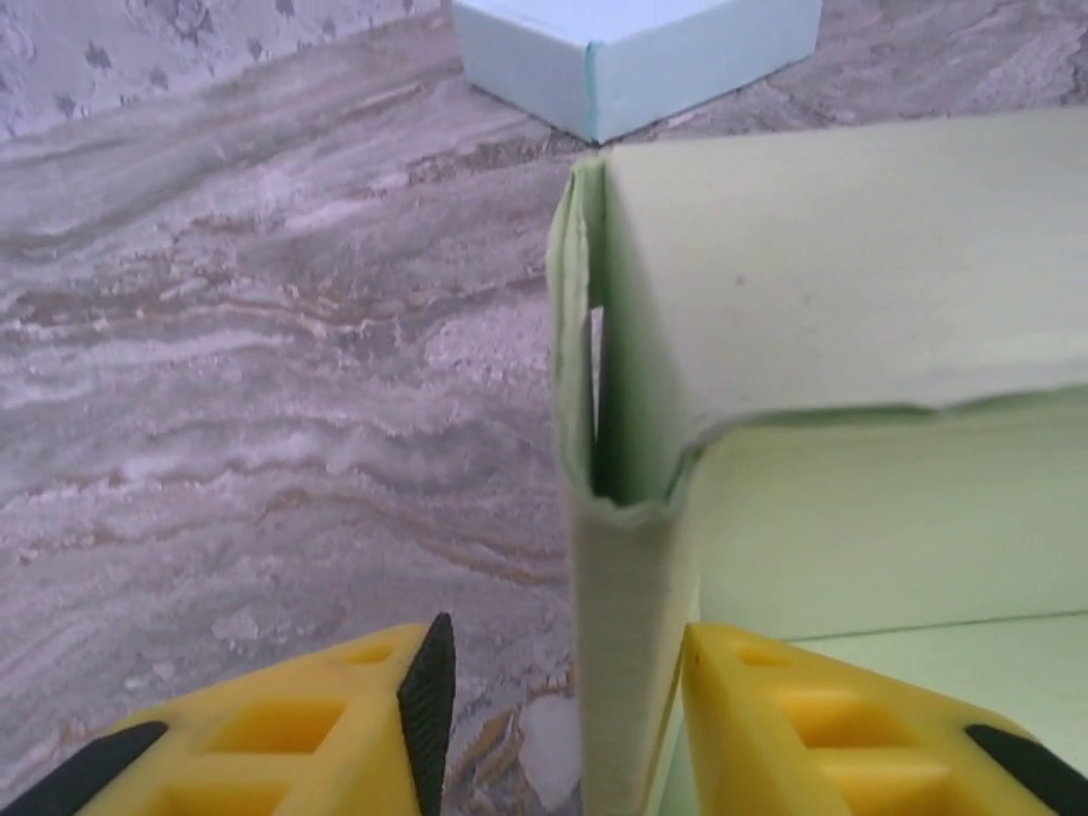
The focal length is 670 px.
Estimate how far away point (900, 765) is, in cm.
5.6
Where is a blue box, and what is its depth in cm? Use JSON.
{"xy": [638, 60], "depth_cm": 27.8}
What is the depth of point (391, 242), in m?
0.25
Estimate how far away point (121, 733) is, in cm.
6.2
